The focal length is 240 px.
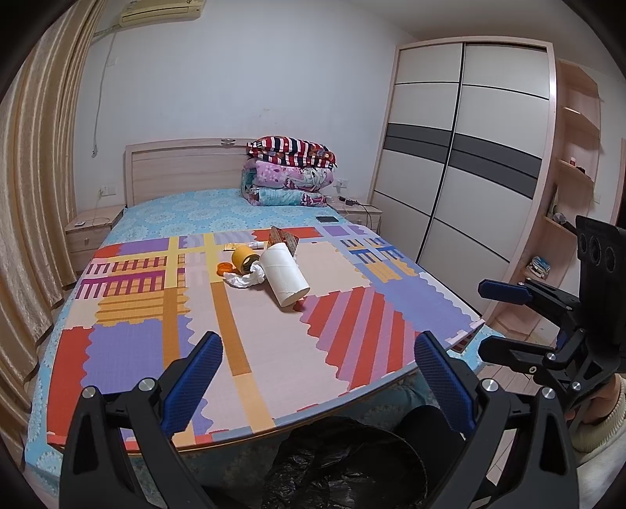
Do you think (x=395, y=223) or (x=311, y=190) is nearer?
(x=311, y=190)

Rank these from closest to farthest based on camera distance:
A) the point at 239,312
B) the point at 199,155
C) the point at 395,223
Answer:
the point at 239,312
the point at 199,155
the point at 395,223

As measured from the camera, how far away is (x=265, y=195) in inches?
56.99

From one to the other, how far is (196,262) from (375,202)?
2058mm

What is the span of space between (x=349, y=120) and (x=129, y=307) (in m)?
2.07

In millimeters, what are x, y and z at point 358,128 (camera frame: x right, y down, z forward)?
(352, -1220, 1842)

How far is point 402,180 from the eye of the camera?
1880mm

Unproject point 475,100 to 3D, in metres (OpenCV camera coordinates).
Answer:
(1.109, -1.171, 1.108)

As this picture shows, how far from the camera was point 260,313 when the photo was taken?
32.3 centimetres

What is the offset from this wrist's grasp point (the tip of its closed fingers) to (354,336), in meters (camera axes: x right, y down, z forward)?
(0.049, 0.059, 0.184)

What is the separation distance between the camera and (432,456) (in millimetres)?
281

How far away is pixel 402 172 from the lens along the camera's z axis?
187.2 cm

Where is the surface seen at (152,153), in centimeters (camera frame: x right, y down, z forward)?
(-118.7, -81.0, 126.2)

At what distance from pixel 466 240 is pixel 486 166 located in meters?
0.54

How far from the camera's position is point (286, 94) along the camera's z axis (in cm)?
145.6

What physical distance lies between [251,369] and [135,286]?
0.24 meters

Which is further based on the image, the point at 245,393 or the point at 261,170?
the point at 261,170

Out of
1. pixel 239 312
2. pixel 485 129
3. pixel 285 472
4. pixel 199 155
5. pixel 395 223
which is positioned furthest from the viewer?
pixel 395 223

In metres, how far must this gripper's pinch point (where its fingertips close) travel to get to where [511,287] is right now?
0.19

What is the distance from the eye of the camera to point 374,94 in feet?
5.59

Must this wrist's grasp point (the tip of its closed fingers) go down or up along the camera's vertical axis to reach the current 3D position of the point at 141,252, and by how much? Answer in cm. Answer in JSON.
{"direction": "up", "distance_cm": 6.4}

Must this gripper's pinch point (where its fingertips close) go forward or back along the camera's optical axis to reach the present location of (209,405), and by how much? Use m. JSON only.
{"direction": "forward", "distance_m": 0.056}

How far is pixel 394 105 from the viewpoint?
5.824ft

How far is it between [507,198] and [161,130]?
7.665 ft

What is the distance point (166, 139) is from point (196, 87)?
423 mm

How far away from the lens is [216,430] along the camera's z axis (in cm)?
16.7

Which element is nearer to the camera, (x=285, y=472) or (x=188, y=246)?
(x=285, y=472)
